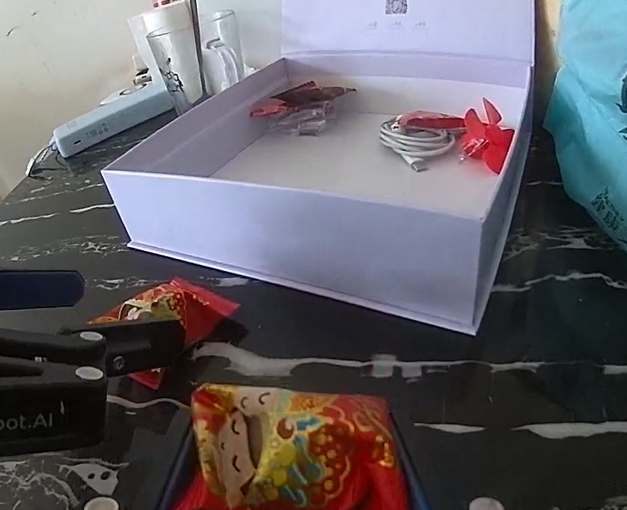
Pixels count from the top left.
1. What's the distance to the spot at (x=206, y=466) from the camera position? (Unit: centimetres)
8.7 centimetres
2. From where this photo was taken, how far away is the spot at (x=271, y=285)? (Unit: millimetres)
239 millimetres
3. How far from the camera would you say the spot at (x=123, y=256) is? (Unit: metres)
0.287 metres
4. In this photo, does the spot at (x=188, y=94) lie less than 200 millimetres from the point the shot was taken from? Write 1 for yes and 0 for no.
0
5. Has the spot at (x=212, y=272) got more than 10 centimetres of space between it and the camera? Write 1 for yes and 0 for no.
1
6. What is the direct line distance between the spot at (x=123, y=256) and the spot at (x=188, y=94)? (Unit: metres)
0.196 metres
